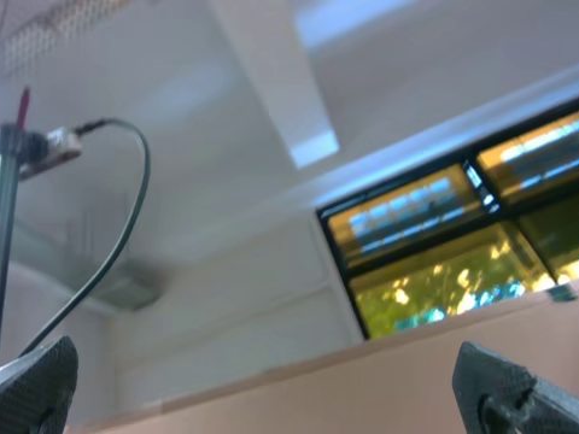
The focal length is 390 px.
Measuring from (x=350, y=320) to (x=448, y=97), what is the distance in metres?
1.676

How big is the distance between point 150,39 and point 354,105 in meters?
1.490

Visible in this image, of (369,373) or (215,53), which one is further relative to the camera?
(215,53)

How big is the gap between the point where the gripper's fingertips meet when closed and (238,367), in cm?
270.7

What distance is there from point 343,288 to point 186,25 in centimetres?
190.8

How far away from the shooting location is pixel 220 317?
2.811 metres

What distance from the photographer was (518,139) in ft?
9.824

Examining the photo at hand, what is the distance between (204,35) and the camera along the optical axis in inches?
88.81

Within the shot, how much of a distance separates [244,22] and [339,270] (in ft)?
5.788

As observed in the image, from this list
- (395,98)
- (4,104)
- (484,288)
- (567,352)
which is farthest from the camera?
(395,98)

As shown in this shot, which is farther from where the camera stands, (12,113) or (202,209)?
(202,209)

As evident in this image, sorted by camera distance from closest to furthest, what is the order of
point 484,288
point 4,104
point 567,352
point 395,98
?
point 567,352
point 4,104
point 484,288
point 395,98

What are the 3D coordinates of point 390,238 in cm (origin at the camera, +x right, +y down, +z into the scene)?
(73.9, 15.6, 294.3)

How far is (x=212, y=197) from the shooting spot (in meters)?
2.972

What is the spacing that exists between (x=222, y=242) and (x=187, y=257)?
0.308m

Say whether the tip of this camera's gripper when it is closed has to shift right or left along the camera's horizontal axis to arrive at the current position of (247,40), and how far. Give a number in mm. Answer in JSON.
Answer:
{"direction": "left", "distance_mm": 201}

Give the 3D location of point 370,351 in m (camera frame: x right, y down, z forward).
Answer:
(0.195, 0.325, 0.957)

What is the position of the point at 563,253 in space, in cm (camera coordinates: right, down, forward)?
(174.2, 23.4, 258.1)

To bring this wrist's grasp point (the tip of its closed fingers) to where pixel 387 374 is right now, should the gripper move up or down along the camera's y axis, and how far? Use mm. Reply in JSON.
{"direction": "down", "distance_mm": 331}

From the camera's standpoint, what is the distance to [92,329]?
2861 mm

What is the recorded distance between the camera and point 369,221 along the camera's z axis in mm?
3044

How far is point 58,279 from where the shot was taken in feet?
7.590

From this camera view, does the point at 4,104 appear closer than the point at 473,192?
Yes

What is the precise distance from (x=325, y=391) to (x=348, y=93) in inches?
92.97

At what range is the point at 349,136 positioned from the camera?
2.858 m

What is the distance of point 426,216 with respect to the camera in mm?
2942

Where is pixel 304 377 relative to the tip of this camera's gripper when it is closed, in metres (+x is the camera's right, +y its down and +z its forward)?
(0.042, 0.357, 0.860)
